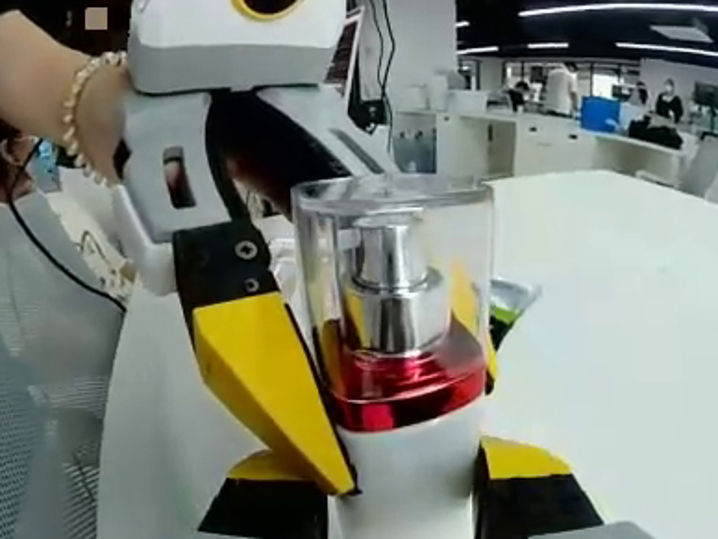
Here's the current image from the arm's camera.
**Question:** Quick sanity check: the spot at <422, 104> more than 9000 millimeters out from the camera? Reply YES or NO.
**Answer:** NO

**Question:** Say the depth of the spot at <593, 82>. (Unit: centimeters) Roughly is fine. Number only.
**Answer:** 470

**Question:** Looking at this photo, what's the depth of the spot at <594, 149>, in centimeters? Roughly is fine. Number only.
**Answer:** 219

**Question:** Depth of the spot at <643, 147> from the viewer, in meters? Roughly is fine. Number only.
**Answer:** 2.17

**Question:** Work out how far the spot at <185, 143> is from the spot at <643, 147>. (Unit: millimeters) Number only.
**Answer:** 3040

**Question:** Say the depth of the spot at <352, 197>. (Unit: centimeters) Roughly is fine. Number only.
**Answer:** 8

